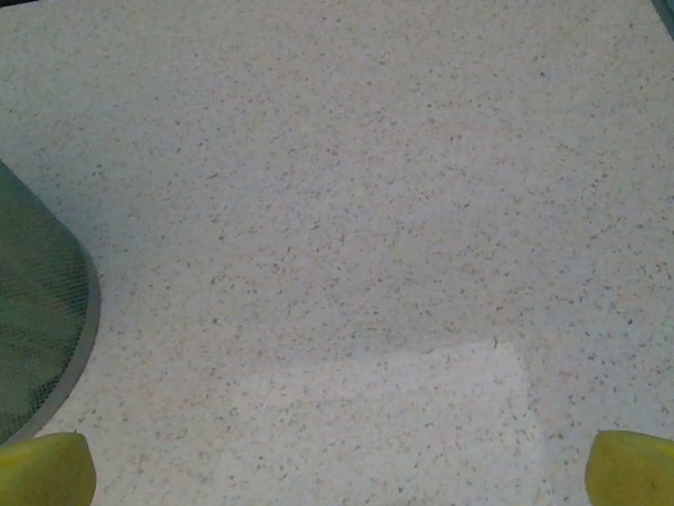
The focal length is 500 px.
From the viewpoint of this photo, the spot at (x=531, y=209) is 0.365 metres away.
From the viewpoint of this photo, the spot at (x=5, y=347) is 0.275 metres away.
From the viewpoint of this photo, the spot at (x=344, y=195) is 0.391 metres away.
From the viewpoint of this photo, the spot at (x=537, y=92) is 0.416 metres away.
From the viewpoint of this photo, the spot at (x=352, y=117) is 0.427 metres away.
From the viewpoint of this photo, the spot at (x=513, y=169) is 0.383 metres away.
